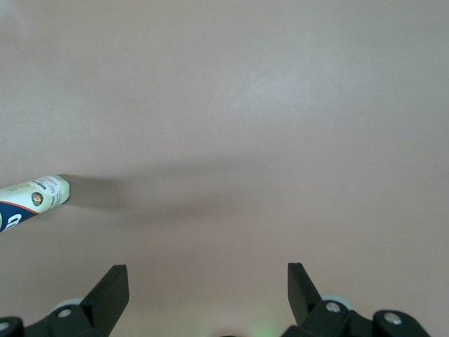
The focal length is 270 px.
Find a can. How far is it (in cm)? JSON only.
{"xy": [24, 200], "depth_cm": 49.6}
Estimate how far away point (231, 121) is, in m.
0.607
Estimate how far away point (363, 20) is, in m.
0.561
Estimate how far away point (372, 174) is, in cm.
61.7
